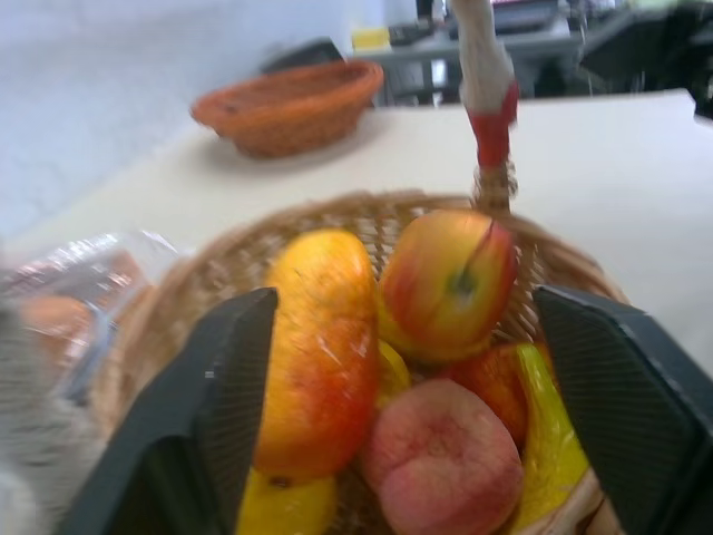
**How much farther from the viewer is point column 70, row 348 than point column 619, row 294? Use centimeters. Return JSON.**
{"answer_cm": 11.2}

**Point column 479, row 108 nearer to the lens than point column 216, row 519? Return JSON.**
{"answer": false}

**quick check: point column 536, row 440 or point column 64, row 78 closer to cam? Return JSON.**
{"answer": "point column 536, row 440"}

